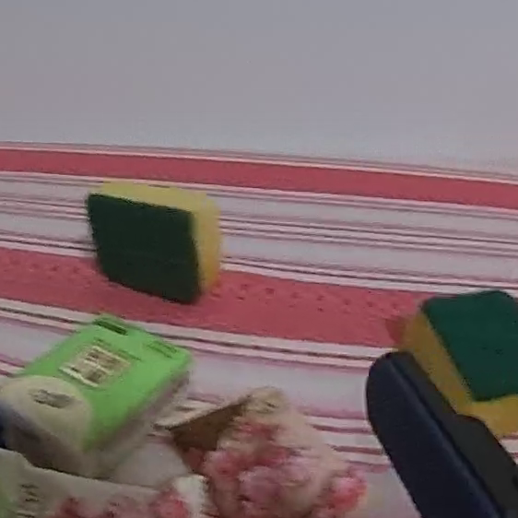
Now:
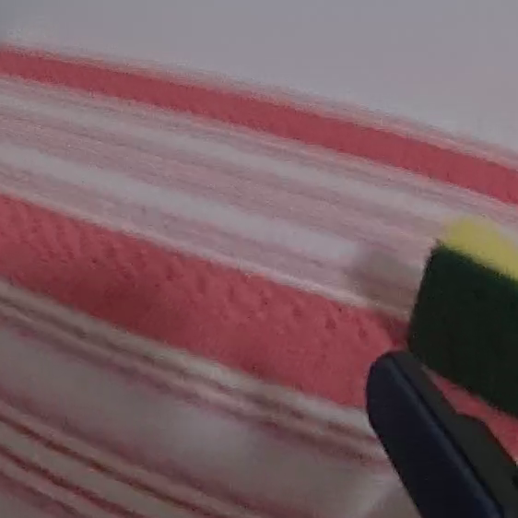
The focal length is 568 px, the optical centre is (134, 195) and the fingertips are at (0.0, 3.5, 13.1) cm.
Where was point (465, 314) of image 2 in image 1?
[123, 238]
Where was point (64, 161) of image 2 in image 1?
out of view
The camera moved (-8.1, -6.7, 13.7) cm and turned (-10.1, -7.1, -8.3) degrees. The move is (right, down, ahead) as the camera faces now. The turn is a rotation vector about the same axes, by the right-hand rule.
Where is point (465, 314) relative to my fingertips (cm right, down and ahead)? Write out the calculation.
Match in image 1: (123, 238)
Lens distortion: too large to triangulate
Depth ≈ 16.5 cm
Right of the camera ≈ 11.2 cm
Down from the camera ≈ 4.0 cm
From the fingertips = (right, down, depth) - fingertips = (11.2, 4.0, 16.5) - (0.0, 3.5, 13.1) = (11.2, 0.5, 3.4) cm
Between the fingers? no
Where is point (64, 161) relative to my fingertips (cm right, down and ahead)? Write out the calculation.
Match in image 1: out of view, so can't triangulate
Depth ≈ 30.8 cm
Right of the camera = (x - centre x) * depth / focal length = (64 - 134) * 30.8 / 568 = -3.8 cm
Down from the camera = (y - centre y) * depth / focal length = (161 - 195) * 30.8 / 568 = -1.8 cm
From the fingertips = (right, down, depth) - fingertips = (-3.8, -1.8, 30.8) - (0.0, 3.5, 13.1) = (-3.8, -5.3, 17.7) cm
Between the fingers? no
